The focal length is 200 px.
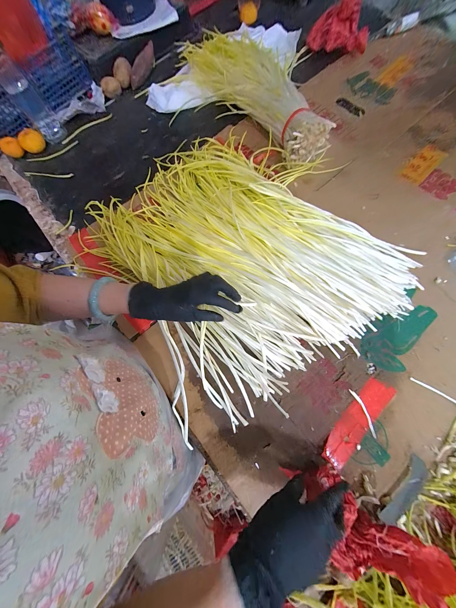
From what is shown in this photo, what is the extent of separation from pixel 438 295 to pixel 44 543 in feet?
1.928

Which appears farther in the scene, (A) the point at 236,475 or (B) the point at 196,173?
(B) the point at 196,173

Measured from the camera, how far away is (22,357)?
0.160 metres

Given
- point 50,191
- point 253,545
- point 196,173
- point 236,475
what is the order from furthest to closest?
point 50,191 > point 196,173 > point 236,475 > point 253,545

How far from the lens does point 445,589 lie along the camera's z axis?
22.0cm

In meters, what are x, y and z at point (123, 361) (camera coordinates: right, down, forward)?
(-0.152, 0.084, 0.286)

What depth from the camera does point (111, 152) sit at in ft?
1.790

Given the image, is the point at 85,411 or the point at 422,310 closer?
the point at 85,411

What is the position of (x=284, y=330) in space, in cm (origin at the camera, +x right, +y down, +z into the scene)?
(10.6, 4.9, 36.7)

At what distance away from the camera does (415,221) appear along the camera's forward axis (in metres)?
0.409

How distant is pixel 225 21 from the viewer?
656 millimetres

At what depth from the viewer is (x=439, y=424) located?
0.328 m

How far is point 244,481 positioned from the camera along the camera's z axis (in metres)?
0.324

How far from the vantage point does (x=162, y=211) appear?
1.425 feet

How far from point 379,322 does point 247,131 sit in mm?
526

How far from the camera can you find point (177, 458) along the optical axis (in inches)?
12.40

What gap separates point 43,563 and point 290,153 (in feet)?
1.977

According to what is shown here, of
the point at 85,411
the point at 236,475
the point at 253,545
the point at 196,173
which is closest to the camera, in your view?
the point at 85,411

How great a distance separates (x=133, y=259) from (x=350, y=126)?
24.01 inches

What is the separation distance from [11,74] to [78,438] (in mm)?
813

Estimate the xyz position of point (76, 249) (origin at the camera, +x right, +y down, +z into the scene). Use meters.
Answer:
(-0.353, -0.128, 0.460)

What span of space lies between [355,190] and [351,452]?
1.684ft
